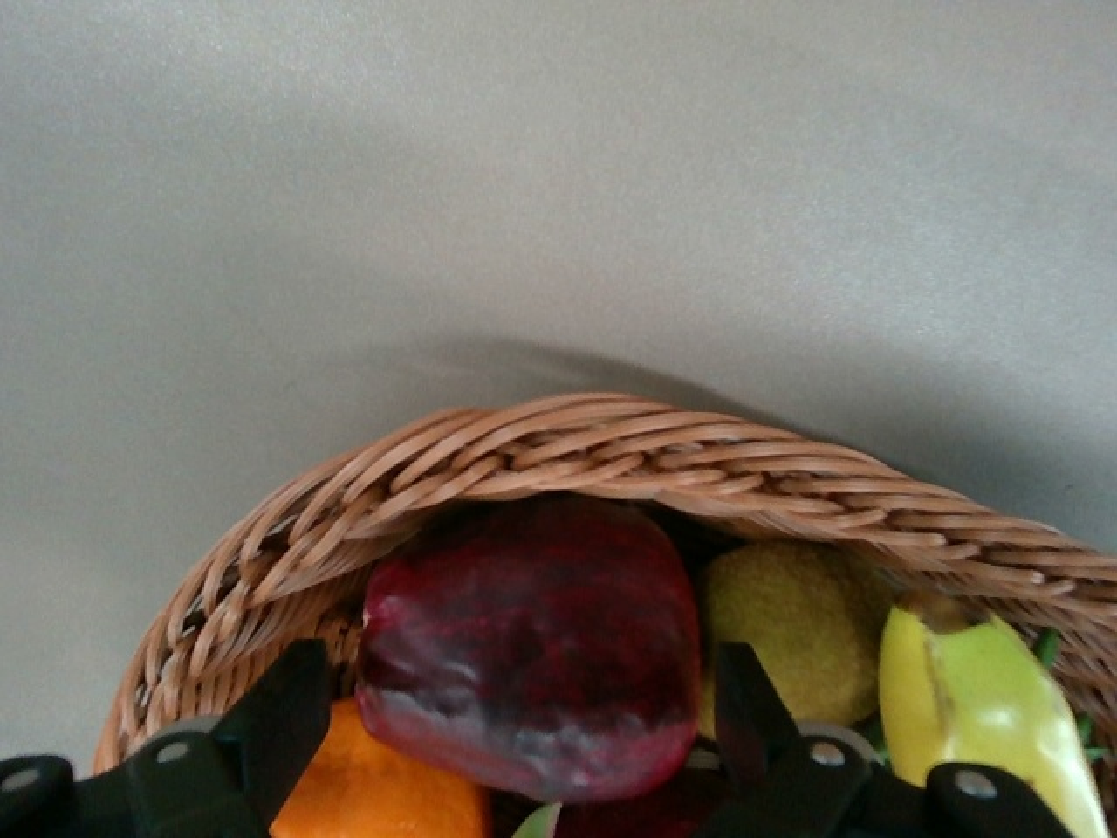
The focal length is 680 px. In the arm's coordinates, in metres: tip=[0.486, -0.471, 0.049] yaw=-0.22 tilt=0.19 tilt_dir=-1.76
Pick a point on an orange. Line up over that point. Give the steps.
Orange: pixel (377, 786)
Where the gripper would land: (521, 682)
Gap right in the image: about -0.033 m
Gap up in the image: about -0.018 m
Image right, in the arm's axes = (cos(yaw), sin(yaw)) = (cos(-0.22), sin(-0.22)) = (0.976, -0.218)
Image up, in the arm's axes = (-sin(yaw), cos(yaw)) = (0.218, 0.976)
Move = gap right * image right + gap up * image up = -0.033 * (0.976, -0.218) + (-0.018) * (0.218, 0.976) = (-0.036, -0.010) m
Goal = tip + move = (0.486, -0.471) + (-0.036, -0.010) = (0.450, -0.481) m
Length of the move = sqrt((-0.036)^2 + (-0.010)^2) = 0.037 m
Lined up before moving (within 0.02 m)? 0.037 >= 0.02, so no
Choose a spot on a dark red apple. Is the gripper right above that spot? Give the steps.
Dark red apple: pixel (524, 636)
Where the gripper would land: (521, 682)
Gap right in the image: about 0.003 m
Gap up in the image: about 0.028 m
Image right, in the arm's axes = (cos(yaw), sin(yaw)) = (cos(-0.22), sin(-0.22)) = (0.976, -0.218)
Image up, in the arm's axes = (-sin(yaw), cos(yaw)) = (0.218, 0.976)
Move = gap right * image right + gap up * image up = 0.003 * (0.976, -0.218) + 0.028 * (0.218, 0.976) = (0.009, 0.027) m
Goal = tip + move = (0.486, -0.471) + (0.009, 0.027) = (0.495, -0.444) m
Length of the move = sqrt(0.009^2 + 0.027^2) = 0.028 m
Lined up (within 0.02 m)? 0.028 >= 0.02, so no
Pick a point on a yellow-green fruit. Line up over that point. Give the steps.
Yellow-green fruit: pixel (803, 613)
Where the gripper would land: (521, 682)
Gap right in the image: about 0.065 m
Gap up in the image: about 0.020 m
Image right, in the arm's axes = (cos(yaw), sin(yaw)) = (cos(-0.22), sin(-0.22)) = (0.976, -0.218)
Image up, in the arm's axes = (-sin(yaw), cos(yaw)) = (0.218, 0.976)
Move = gap right * image right + gap up * image up = 0.065 * (0.976, -0.218) + 0.020 * (0.218, 0.976) = (0.068, 0.005) m
Goal = tip + move = (0.486, -0.471) + (0.068, 0.005) = (0.554, -0.466) m
Length of the move = sqrt(0.068^2 + 0.005^2) = 0.068 m
Lined up before moving (within 0.02 m)? 0.068 >= 0.02, so no
